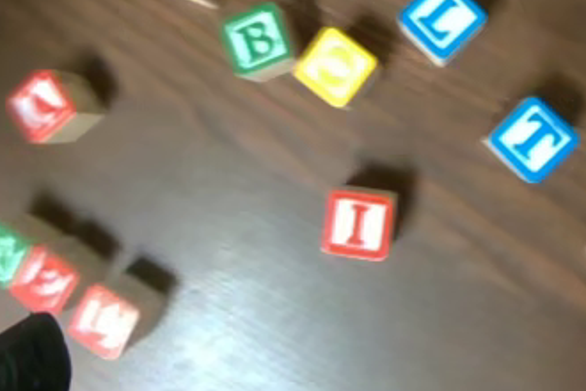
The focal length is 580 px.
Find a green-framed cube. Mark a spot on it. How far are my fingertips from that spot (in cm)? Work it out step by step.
Where the fingertips would meet: at (339, 342), depth ~ 9.5 cm
Green-framed cube: at (258, 38), depth ~ 28.8 cm
Forward = object depth - fingertip depth = 28.8 - 9.5 = 19.3 cm
Right of the fingertips ~ -4.1 cm
Down from the fingertips ~ -8.1 cm
Distance = sqrt(forward**2 + right**2 + down**2) = sqrt(19.3**2 + (-4.1)**2 + (-8.1)**2) = 21.3 cm
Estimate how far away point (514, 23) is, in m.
0.298
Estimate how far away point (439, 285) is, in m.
0.303
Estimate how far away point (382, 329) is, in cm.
30.8
